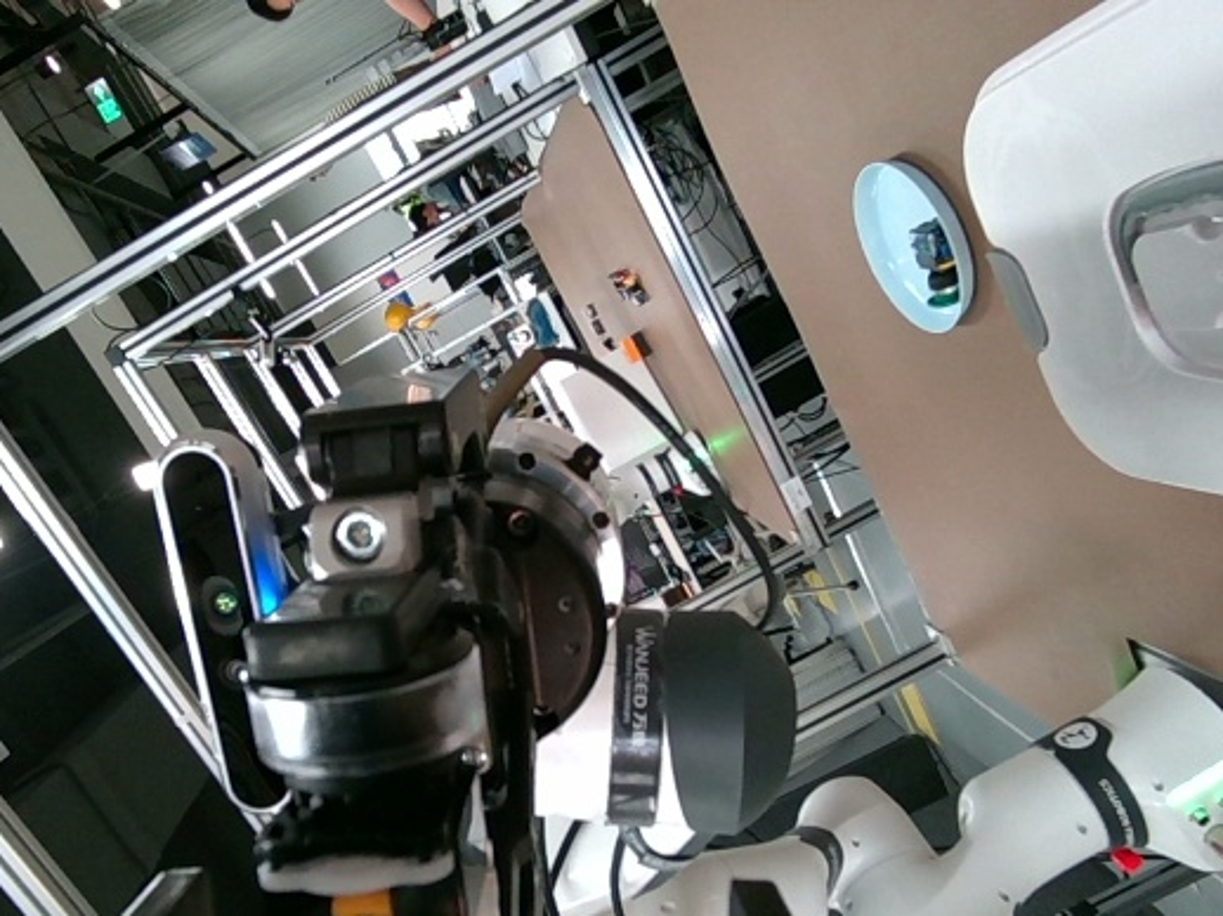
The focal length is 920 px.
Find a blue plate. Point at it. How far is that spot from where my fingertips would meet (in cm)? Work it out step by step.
Where the fingertips would meet: at (477, 903), depth ≈ 16.4 cm
Blue plate: at (896, 199), depth ≈ 88.8 cm
Forward = object depth − fingertip depth = 88.8 − 16.4 = 72.4 cm
Right of the fingertips ≈ 36.2 cm
Down from the fingertips ≈ -42.3 cm
Distance = √(forward² + right² + down²) = √(72.4² + 36.2² + (-42.3)²) = 91.3 cm
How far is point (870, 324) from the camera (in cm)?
115.3
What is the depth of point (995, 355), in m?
0.90
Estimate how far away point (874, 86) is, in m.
0.85
